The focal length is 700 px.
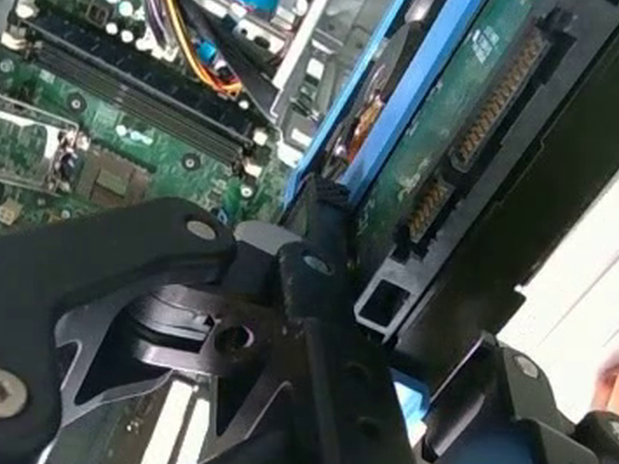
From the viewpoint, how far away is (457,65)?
139 mm

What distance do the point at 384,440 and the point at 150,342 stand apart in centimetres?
4.3

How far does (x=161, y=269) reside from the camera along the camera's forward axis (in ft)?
0.33

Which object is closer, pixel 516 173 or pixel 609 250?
pixel 516 173

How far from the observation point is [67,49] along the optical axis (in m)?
0.39

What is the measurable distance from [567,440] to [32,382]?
0.07m

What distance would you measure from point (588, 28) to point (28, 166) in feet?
1.32

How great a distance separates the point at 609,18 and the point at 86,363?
9.3 centimetres

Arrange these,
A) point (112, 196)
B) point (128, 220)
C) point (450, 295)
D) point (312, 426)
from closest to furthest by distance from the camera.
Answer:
point (312, 426)
point (128, 220)
point (450, 295)
point (112, 196)

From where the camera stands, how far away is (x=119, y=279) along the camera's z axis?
9.2cm

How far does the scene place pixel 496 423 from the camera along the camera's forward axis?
0.351 ft

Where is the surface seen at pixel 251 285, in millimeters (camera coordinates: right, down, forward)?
(-10, 9, 116)

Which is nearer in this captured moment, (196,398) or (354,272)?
(354,272)

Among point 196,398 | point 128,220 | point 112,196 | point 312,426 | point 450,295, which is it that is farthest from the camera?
point 196,398

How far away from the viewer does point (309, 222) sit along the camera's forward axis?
0.476 ft

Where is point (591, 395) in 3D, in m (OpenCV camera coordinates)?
(0.217, 0.125, 0.514)

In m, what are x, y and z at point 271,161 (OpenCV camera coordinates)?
(-0.023, -0.043, 0.432)

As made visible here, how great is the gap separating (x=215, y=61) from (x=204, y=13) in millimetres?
29

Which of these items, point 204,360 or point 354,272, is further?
point 354,272

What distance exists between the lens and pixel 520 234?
0.406 feet

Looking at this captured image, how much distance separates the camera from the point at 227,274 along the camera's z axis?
115 mm

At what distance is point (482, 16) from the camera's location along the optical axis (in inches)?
5.35

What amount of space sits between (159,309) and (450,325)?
5.6 cm
